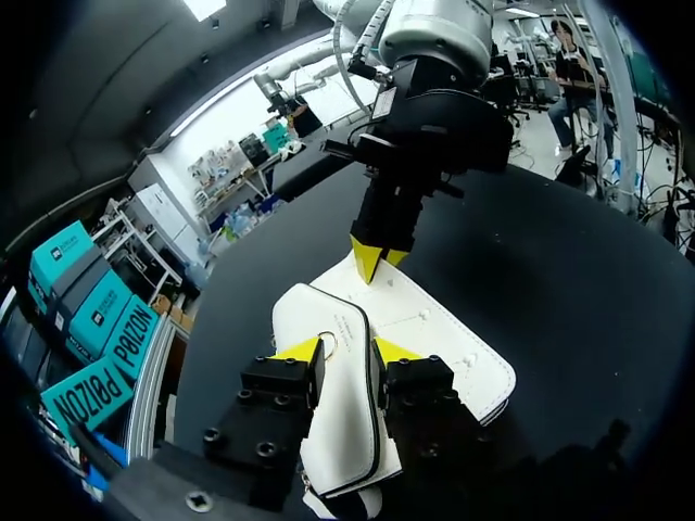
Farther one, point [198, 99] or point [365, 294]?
Point [198, 99].
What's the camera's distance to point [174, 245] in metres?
Roughly 3.091 metres.
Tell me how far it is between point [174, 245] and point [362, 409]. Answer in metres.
Roughly 4.192 metres.
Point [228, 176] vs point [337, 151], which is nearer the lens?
Point [337, 151].
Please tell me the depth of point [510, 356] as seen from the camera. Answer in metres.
Roughly 0.127 metres.
